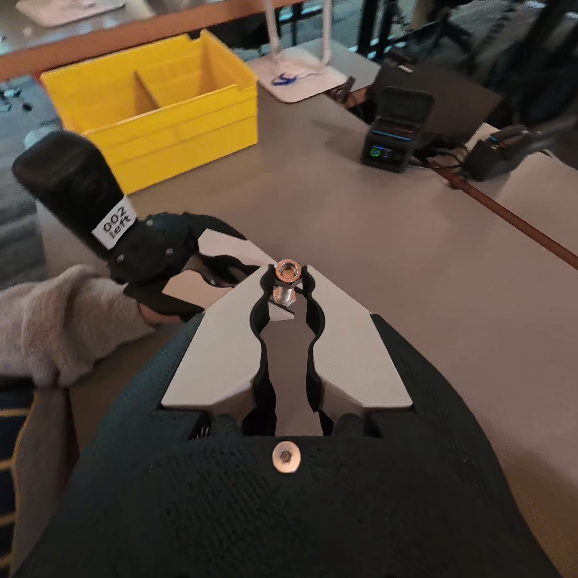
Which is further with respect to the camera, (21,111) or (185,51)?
(21,111)

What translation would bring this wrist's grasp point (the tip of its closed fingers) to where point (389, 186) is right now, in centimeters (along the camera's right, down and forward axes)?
(16.0, -15.1, 23.4)

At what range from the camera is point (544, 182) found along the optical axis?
377 mm

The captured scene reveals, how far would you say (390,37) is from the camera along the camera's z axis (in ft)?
6.814

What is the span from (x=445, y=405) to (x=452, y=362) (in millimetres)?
242

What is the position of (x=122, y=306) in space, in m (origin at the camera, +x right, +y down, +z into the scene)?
(-0.169, 0.018, 0.246)

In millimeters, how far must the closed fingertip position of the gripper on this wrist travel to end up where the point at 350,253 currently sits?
199

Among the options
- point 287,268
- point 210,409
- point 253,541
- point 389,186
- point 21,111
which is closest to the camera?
point 253,541

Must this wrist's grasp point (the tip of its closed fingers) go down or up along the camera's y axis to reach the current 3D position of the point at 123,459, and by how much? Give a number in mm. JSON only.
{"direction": "down", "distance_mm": 51}

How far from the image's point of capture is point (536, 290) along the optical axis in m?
0.294

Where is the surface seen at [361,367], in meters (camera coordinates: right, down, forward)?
(0.022, 0.024, 0.074)

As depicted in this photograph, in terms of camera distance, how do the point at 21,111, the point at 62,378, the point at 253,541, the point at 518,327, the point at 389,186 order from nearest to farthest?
the point at 253,541 → the point at 62,378 → the point at 518,327 → the point at 389,186 → the point at 21,111

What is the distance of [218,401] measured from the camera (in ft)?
0.213

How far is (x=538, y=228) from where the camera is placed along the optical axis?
336 mm

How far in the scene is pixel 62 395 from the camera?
256 millimetres

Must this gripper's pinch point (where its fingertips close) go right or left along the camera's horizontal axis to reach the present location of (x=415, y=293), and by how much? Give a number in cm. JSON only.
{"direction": "right", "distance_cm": 15.6}

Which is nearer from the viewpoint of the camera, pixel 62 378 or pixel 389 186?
pixel 62 378

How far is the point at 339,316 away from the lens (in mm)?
94

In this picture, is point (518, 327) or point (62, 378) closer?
point (62, 378)

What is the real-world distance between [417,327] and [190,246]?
0.256 metres

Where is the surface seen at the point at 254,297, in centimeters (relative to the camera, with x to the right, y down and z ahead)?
(-1.5, 0.4, 10.5)

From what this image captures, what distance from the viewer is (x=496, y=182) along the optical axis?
38.1cm

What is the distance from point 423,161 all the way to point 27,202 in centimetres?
197.6

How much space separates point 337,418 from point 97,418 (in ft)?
0.949

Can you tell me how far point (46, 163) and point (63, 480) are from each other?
0.873 ft

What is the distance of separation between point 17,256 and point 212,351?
1738 millimetres

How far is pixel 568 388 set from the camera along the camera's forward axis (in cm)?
24.3
